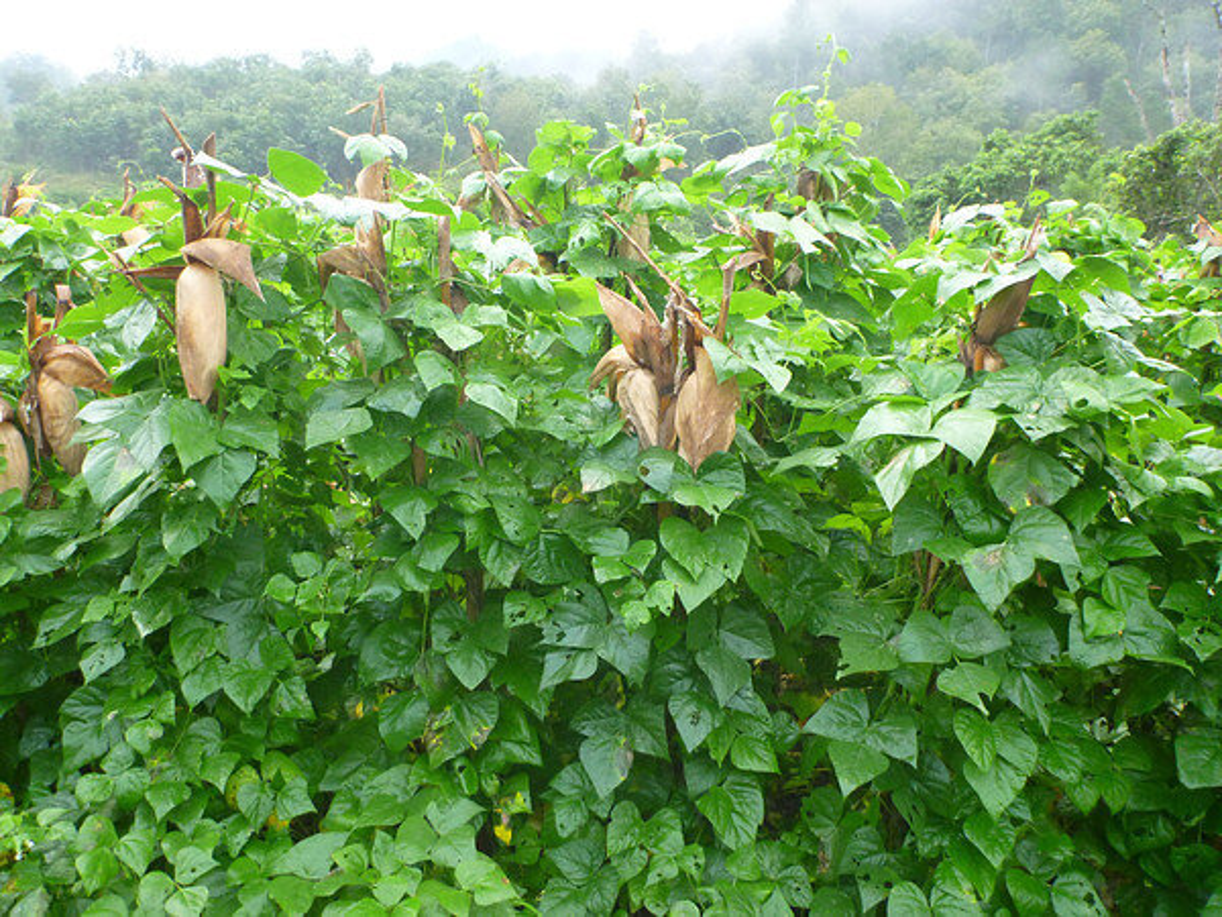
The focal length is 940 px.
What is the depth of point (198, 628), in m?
1.56
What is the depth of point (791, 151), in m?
1.85
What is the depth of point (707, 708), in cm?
147.1
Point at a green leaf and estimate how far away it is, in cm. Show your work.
Position in the image: (1029, 477)
Endpoints: (988, 473), (1076, 481)
Size in the image = √((1076 − 988)² + (481 − 473)²) = 88 px
Physical size ≈ 13.0 cm
Depth = focal length × physical size / size in the image = 940 × 13.0 / 88 = 138.9 cm
